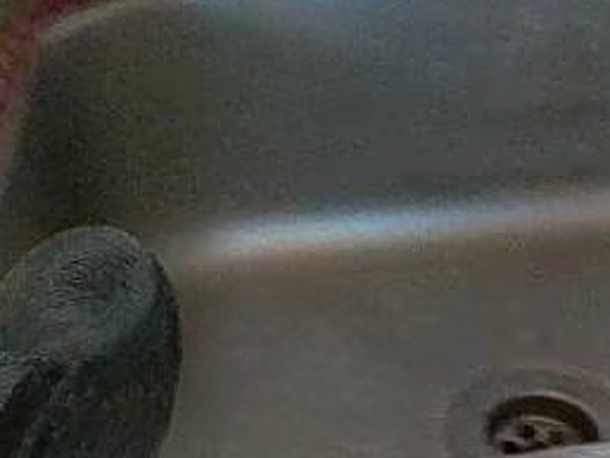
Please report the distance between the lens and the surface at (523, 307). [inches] Close to 18.7 in.
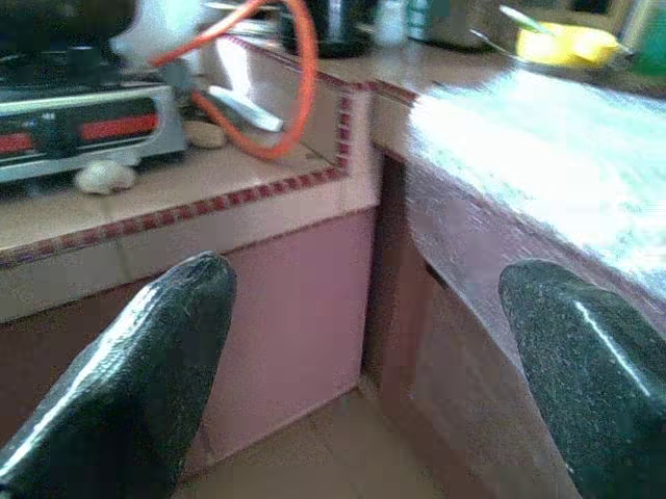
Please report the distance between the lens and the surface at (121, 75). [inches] Close to 20.4 in.
